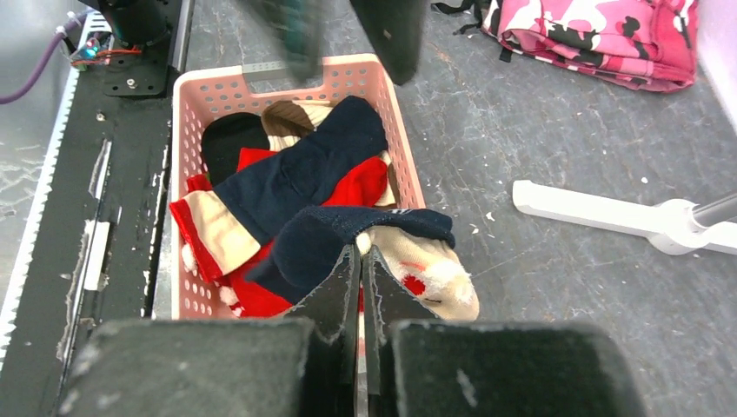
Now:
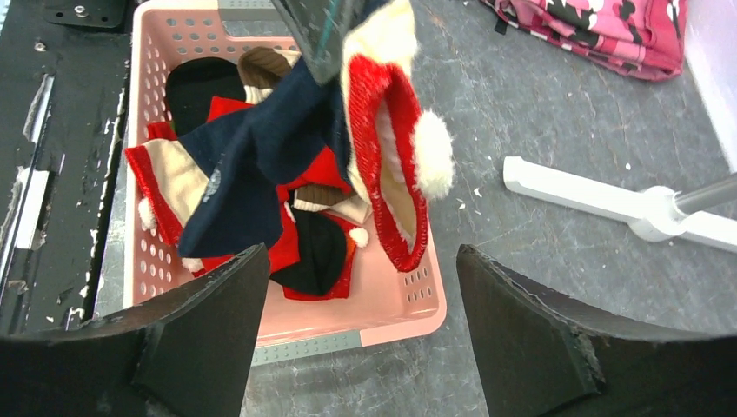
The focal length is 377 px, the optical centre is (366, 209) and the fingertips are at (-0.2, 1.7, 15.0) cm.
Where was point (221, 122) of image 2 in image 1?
[248, 171]
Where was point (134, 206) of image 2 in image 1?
[178, 251]
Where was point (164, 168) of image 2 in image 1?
[202, 216]
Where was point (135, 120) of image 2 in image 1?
[177, 176]
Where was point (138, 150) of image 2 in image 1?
[180, 204]
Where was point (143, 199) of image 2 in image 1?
[185, 245]
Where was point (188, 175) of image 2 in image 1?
[222, 221]
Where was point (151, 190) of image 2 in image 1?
[192, 237]
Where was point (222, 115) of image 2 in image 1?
[249, 165]
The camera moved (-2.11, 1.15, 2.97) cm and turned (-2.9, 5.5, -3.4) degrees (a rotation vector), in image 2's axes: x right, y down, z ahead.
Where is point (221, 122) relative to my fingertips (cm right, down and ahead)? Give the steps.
In image 1: (248, 171)
Lens distortion: small
Corrected for the turn = (248, 171) rotated by (2.9, -5.5, 3.4) degrees = (209, 142)
Disparity in y = 142 - 122 = 20 px
Pixels from centre = 142 - 209 = -67 px
Depth = (focal length * move down - pixels from centre * move ahead) / disparity = (377 * 1.15 - (-67) * 2.97) / 20 = (433.55 - (-198.99)) / 20 = 632.54 / 20 = 31.6 cm
Right of the camera = (x - centre x) * depth / focal length = (221 - 366) * 31.6 / 377 = -12.2 cm
Down from the camera = (y - centre y) * depth / focal length = (122 - 209) * 31.6 / 377 = -7.3 cm
Offset = (right, down, depth) - fingertips = (-12.2, -7.3, 31.6) - (-0.2, 1.7, 15.0) = (-12.0, -9.0, 16.6) cm
If I closed now, would that point be between the fingertips? no
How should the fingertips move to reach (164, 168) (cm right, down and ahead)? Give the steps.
In image 1: (202, 216)
Lens distortion: small, but the point shifts too little to triangulate reliably
Estimated depth ~ 28.2 cm
Right of the camera = (x - centre x) * depth / focal length = (164 - 366) * 28.2 / 377 = -15.1 cm
Down from the camera = (y - centre y) * depth / focal length = (168 - 209) * 28.2 / 377 = -3.1 cm
Offset = (right, down, depth) - fingertips = (-15.1, -3.1, 28.2) - (-0.2, 1.7, 15.0) = (-14.9, -4.8, 13.2) cm
If I closed now, would that point be between the fingertips? no
